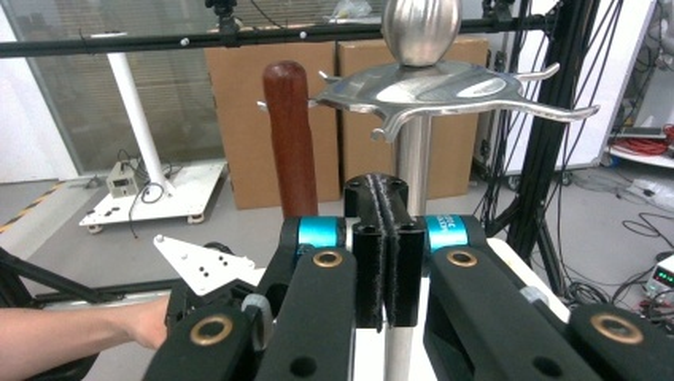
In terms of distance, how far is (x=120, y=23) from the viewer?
2.22 meters

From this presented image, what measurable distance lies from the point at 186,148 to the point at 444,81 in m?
2.80

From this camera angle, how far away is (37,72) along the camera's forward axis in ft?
7.44

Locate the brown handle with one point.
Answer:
(290,143)

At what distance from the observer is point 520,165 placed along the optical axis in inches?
80.00

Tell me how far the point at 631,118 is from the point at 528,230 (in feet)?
5.75

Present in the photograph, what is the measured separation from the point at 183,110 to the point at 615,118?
3.00 m

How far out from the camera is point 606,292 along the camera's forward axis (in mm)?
1389

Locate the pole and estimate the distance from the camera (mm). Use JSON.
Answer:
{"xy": [414, 167], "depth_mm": 164}

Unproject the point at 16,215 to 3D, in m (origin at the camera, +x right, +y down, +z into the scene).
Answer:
(-2.015, 0.163, 2.157)

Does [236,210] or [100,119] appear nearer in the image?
[236,210]

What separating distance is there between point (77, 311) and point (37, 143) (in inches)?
110.73

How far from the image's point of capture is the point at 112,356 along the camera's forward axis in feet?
4.00

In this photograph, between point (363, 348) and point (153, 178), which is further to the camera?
point (153, 178)

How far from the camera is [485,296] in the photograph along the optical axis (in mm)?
59

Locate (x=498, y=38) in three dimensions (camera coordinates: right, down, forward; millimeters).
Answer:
(859, -805, 1837)

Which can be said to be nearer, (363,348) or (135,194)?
(363,348)

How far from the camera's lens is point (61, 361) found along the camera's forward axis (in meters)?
0.40

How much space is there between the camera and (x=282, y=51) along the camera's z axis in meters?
1.68
